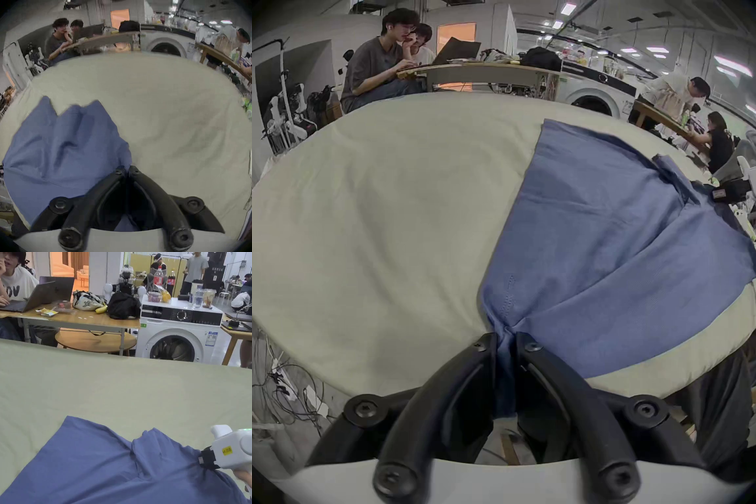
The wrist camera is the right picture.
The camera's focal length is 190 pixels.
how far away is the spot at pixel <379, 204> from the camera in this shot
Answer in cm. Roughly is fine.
15 cm
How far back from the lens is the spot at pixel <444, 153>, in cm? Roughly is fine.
21 cm
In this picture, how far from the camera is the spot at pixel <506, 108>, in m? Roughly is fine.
0.40 m
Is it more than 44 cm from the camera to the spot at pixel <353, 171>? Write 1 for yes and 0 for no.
0
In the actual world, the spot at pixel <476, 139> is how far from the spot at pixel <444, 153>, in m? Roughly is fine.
0.06 m
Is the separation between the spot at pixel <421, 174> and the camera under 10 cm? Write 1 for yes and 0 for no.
0
